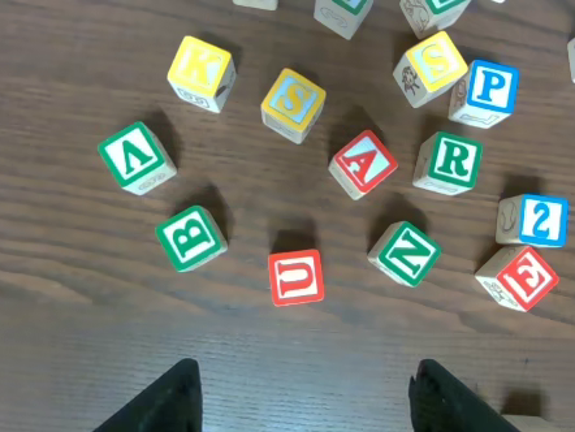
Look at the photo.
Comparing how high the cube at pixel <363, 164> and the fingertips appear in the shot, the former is higher.
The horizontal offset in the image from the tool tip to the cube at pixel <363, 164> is 3.6 centimeters right.
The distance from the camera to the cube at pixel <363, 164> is 25.3 centimeters.
